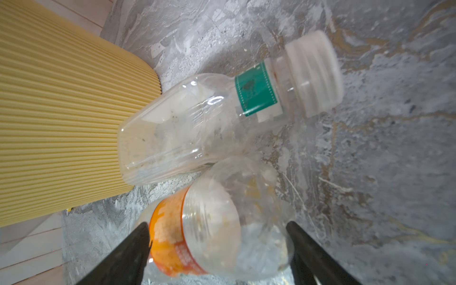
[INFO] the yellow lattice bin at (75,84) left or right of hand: Left
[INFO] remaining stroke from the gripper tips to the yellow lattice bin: 3 inches
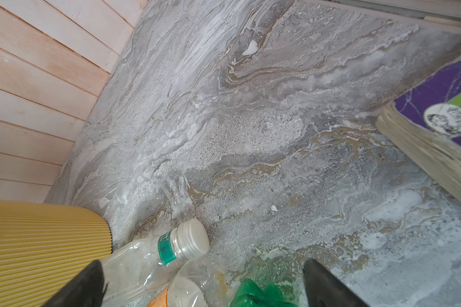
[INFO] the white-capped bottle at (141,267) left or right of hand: Left
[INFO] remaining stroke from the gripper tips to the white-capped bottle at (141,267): 4 inches
